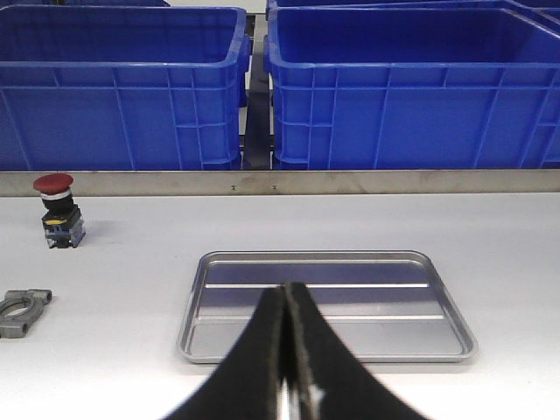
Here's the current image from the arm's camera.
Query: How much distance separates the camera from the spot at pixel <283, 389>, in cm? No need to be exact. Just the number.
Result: 8
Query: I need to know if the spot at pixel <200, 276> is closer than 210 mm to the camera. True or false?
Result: false
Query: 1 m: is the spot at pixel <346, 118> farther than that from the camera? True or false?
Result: false
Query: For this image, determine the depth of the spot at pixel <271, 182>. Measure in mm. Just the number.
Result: 595
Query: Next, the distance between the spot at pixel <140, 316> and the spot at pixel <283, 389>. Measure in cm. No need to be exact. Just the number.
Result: 33
